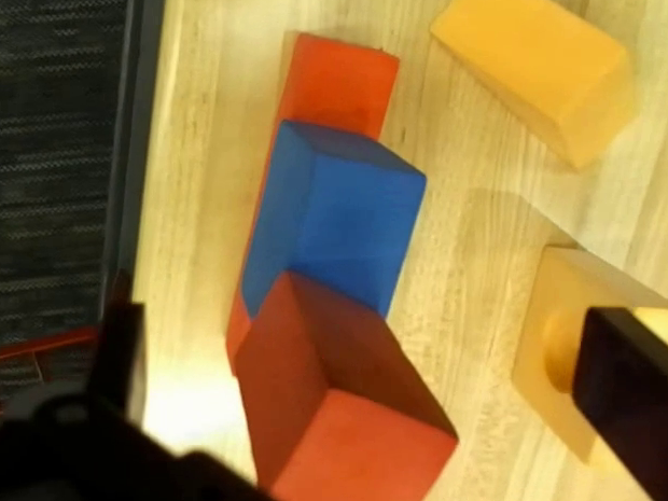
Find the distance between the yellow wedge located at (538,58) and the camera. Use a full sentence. The z-distance from the camera to the yellow wedge located at (538,58) is 32.9 centimeters.
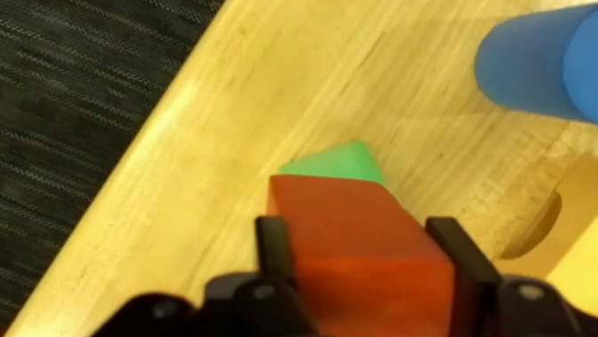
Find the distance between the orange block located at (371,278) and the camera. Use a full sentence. The z-distance from the camera to the orange block located at (371,278) is 13.9 centimeters.
